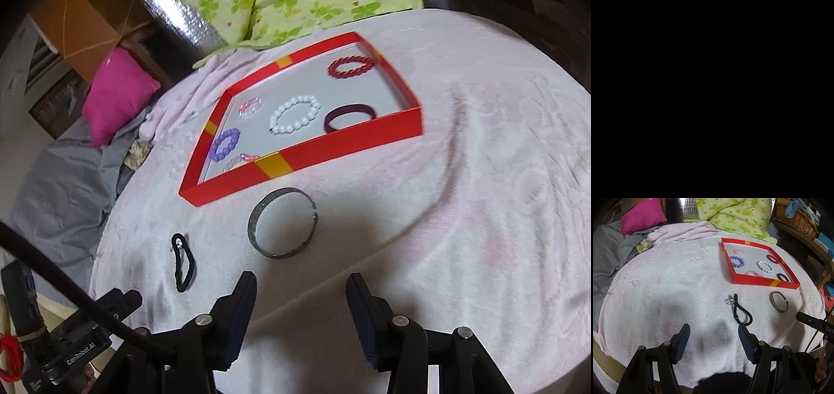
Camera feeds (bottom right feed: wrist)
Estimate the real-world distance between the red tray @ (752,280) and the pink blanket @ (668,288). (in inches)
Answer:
8.1
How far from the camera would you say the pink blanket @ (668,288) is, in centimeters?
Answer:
20.1
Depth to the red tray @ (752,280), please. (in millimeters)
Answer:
209
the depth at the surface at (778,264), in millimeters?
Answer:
311
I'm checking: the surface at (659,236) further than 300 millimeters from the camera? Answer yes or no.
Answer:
Yes.
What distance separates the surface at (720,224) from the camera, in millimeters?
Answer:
576
